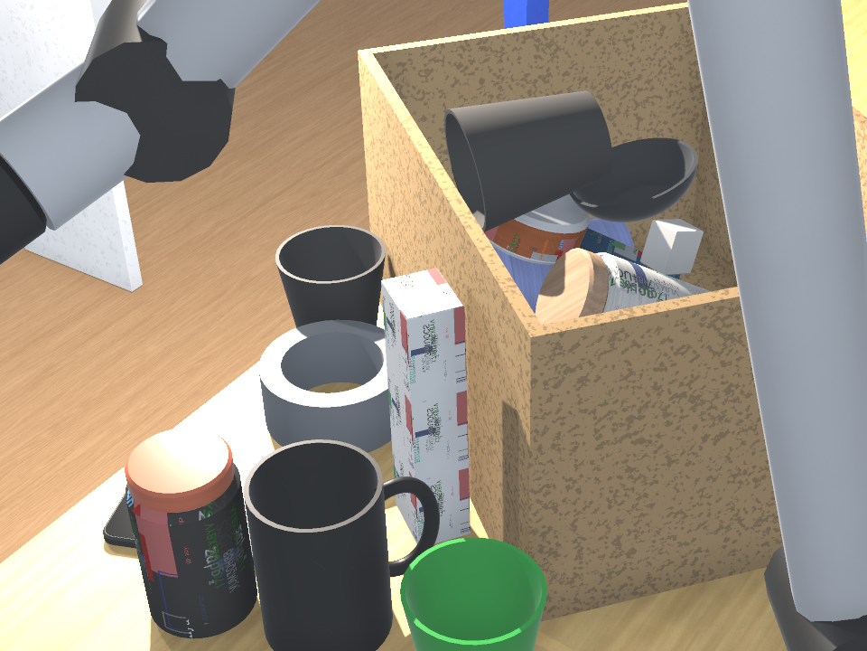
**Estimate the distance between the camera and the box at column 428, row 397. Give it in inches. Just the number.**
33.2

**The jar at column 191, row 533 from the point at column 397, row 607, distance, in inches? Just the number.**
6.0

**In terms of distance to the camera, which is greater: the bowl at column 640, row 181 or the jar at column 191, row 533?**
bowl

